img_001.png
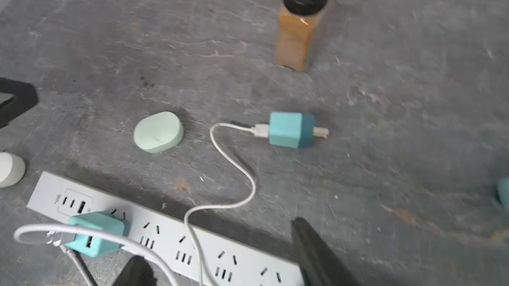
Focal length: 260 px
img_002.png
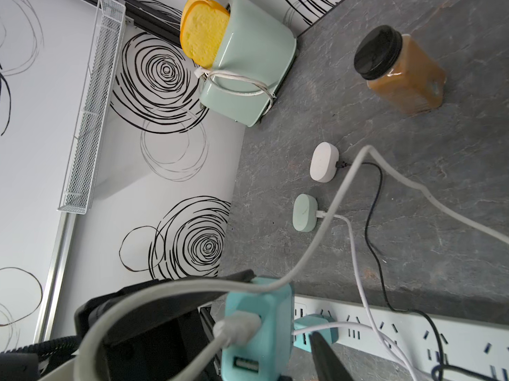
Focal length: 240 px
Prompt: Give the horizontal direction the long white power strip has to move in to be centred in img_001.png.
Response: right

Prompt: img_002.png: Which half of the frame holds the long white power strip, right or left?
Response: right

